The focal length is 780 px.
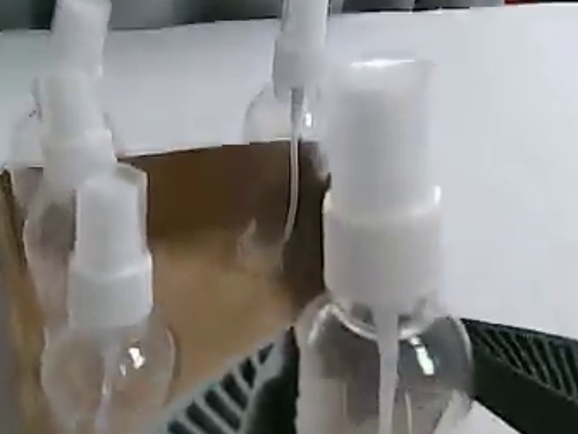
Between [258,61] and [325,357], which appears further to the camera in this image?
[258,61]

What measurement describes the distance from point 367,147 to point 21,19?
0.410 metres

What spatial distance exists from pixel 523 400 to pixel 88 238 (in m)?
0.111

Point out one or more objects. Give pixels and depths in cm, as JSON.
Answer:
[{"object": "bottle", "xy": [377, 290], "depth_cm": 12.7}]

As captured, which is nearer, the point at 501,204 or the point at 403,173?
the point at 403,173

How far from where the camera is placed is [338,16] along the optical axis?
492mm

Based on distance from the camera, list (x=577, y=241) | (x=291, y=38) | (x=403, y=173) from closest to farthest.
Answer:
1. (x=403, y=173)
2. (x=291, y=38)
3. (x=577, y=241)

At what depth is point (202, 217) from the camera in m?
0.358

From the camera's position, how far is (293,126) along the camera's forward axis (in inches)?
12.22

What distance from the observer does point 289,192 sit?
0.346m

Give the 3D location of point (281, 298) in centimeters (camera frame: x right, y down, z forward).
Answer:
(-0.3, 3.6, 34.3)

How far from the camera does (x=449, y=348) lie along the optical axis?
0.468ft

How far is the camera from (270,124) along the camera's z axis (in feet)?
1.055

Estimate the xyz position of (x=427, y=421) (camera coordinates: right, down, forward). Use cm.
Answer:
(2.5, 3.7, 14.2)

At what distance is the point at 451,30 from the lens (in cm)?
49.9

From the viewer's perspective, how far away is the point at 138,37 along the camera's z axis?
1.519ft

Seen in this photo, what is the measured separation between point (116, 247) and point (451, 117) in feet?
0.940

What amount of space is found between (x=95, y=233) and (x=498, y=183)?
27.0 centimetres
